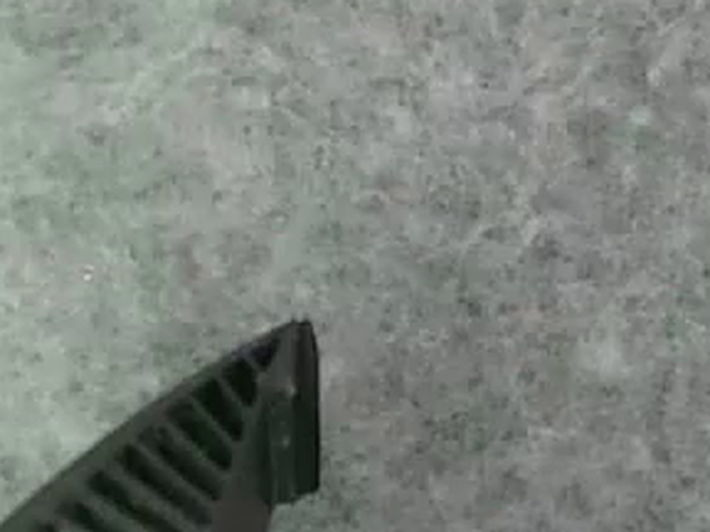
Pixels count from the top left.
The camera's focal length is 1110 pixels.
depth of the spot at x=75, y=284 133 mm
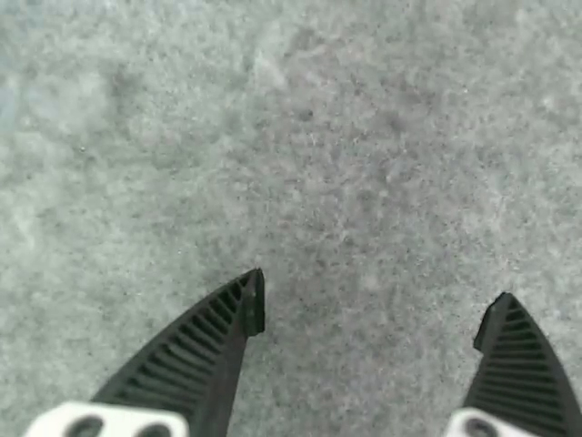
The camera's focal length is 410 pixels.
depth of the spot at x=442, y=264 142 mm
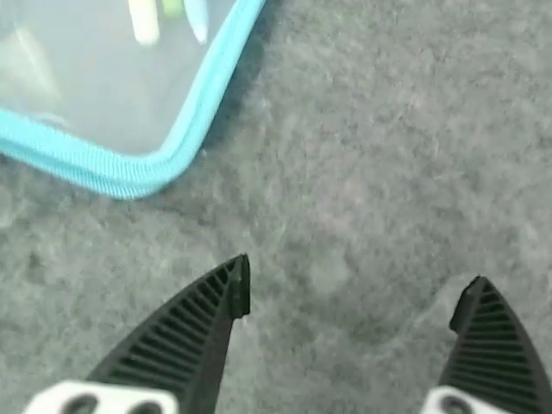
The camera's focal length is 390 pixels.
depth of the spot at x=512, y=178 200 mm
